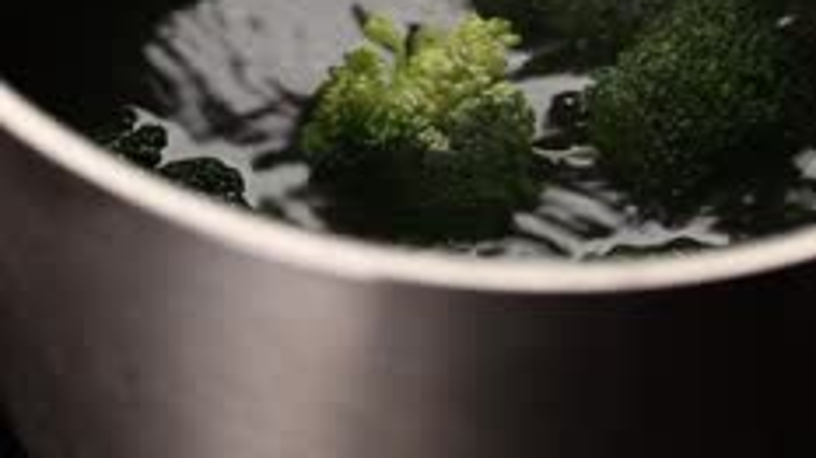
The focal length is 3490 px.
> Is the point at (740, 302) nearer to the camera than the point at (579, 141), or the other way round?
The point at (740, 302)
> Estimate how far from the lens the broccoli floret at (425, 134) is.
Approximately 626 millimeters
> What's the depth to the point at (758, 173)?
Approximately 635 millimeters
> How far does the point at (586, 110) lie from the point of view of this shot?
Approximately 643 millimeters
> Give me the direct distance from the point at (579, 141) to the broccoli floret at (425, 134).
Approximately 31 millimeters
